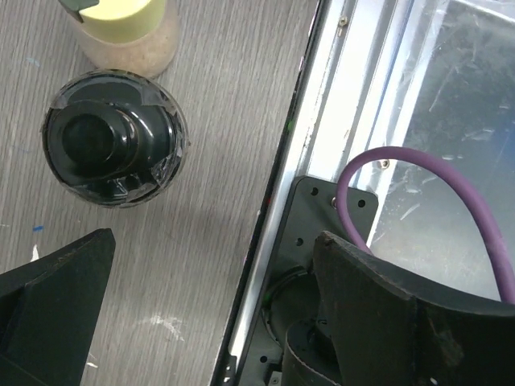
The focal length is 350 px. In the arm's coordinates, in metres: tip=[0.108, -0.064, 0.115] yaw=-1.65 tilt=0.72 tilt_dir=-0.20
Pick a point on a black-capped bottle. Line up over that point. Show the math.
Black-capped bottle: pixel (114, 149)
Going straight down, the gripper lands at: (196, 197)
Error right in the picture ≈ -0.034 m
Error up in the picture ≈ 0.038 m
Picture right, in the arm's axes = (cos(yaw), sin(yaw)) = (cos(-1.65), sin(-1.65)) = (-0.079, -0.997)
Picture up, in the arm's axes = (-sin(yaw), cos(yaw)) = (0.997, -0.079)
Move = error right × picture right + error up × picture up = -0.034 × (-0.079, -0.997) + 0.038 × (0.997, -0.079) = (0.041, 0.031) m
Goal = tip + move = (0.108, -0.064) + (0.041, 0.031) = (0.149, -0.033) m
Distance to move = √(0.041² + 0.031²) = 0.051 m
Lined up to begin with (within 0.02 m)? 0.051 ≥ 0.02, so no
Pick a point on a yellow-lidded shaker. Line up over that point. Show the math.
Yellow-lidded shaker: pixel (122, 24)
Going straight down, the gripper lands at: (196, 197)
Error right in the picture ≈ -0.035 m
Error up in the picture ≈ 0.088 m
Picture right, in the arm's axes = (cos(yaw), sin(yaw)) = (cos(-1.65), sin(-1.65)) = (-0.079, -0.997)
Picture up, in the arm's axes = (-sin(yaw), cos(yaw)) = (0.997, -0.079)
Move = error right × picture right + error up × picture up = -0.035 × (-0.079, -0.997) + 0.088 × (0.997, -0.079) = (0.091, 0.028) m
Goal = tip + move = (0.108, -0.064) + (0.091, 0.028) = (0.199, -0.036) m
Distance to move = √(0.091² + 0.028²) = 0.095 m
Lined up to begin with (within 0.02 m)? 0.095 ≥ 0.02, so no
